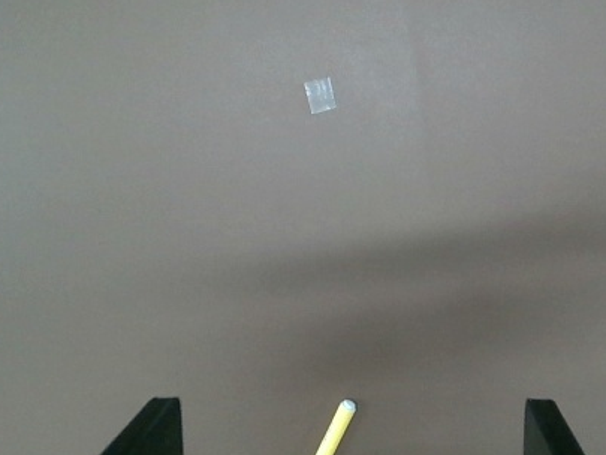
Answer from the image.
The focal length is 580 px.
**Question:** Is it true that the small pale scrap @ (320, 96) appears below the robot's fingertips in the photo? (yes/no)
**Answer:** No

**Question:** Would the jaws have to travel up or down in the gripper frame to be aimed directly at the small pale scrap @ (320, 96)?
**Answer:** up

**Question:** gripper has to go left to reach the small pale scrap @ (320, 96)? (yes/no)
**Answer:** Yes

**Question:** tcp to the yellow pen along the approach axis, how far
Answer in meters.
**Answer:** 0.380

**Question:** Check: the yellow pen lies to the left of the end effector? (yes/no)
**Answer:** Yes

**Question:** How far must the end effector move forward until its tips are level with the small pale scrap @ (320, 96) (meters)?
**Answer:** 0.386

